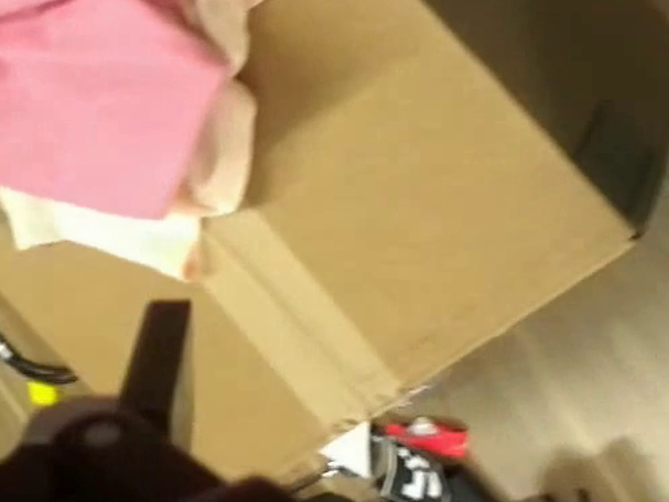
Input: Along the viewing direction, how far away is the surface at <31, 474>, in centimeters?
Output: 11.4 centimeters, roughly.
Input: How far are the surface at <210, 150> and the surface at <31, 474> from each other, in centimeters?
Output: 37.4 centimeters or so.
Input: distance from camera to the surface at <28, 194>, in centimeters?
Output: Roughly 51.6 centimeters from the viewpoint.
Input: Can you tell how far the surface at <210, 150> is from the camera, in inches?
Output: The camera is 18.9 inches from the surface at <210, 150>.
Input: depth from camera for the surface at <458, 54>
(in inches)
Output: I'd estimate 17.3 inches.
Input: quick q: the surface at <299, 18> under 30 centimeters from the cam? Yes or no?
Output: no
